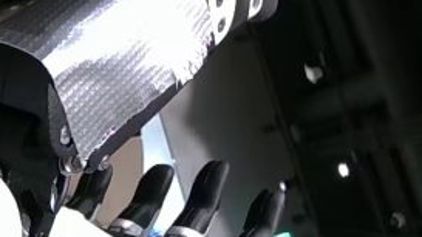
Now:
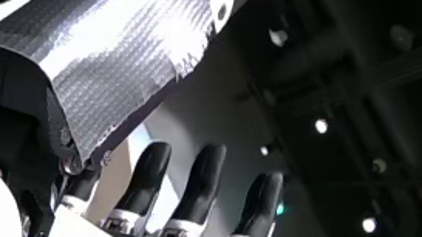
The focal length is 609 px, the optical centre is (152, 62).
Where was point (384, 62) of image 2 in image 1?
[417, 115]
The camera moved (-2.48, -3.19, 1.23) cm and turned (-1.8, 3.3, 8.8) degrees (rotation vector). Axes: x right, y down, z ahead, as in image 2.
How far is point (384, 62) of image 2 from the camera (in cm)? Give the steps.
Same point in image 1: (417, 115)
Lens distortion: small
Without the rotation = (417, 115) rotated by (1.8, -3.3, -8.8) degrees = (379, 57)
Shift in x = 379 - 384 = -5 px, too small to triangulate
Depth ≈ 423.8 cm
